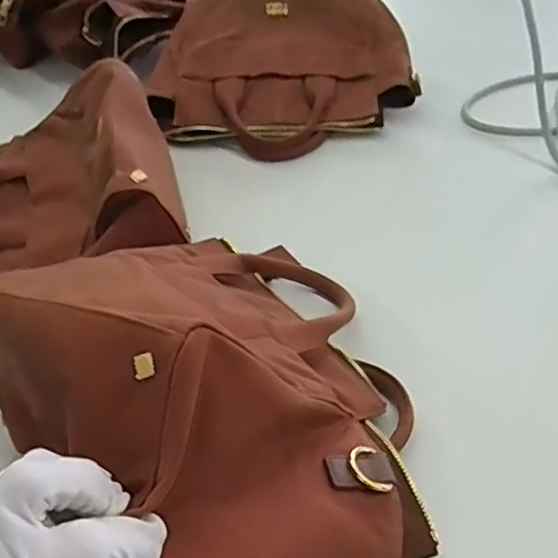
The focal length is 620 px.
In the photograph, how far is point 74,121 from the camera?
60.6 cm

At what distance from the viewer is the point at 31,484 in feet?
0.730

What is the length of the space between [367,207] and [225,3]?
0.339 meters

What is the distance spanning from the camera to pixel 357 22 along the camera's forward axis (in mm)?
713

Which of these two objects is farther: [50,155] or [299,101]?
[299,101]

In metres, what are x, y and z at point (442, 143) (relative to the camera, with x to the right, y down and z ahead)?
(0.165, -0.137, 0.634)

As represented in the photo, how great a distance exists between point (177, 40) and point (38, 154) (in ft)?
0.726

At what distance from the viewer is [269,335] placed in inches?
15.18

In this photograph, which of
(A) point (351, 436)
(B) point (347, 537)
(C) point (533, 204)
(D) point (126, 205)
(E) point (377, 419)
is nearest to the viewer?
(B) point (347, 537)

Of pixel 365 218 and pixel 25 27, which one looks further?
pixel 25 27

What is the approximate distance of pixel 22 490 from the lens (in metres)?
0.221

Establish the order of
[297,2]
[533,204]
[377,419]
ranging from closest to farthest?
1. [377,419]
2. [533,204]
3. [297,2]

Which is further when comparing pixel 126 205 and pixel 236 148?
pixel 236 148

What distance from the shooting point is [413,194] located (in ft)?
1.950

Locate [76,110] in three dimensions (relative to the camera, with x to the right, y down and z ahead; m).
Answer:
(-0.201, -0.167, 0.617)

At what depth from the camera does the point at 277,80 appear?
2.270 feet

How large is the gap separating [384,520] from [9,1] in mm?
744

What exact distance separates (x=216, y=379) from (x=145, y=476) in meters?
0.050

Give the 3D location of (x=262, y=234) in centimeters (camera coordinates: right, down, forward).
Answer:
(-1.4, -4.0, 55.4)

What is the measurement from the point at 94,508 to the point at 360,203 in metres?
0.416

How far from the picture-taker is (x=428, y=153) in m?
0.628

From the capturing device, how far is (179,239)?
20.30 inches

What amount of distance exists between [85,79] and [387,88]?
12.31 inches
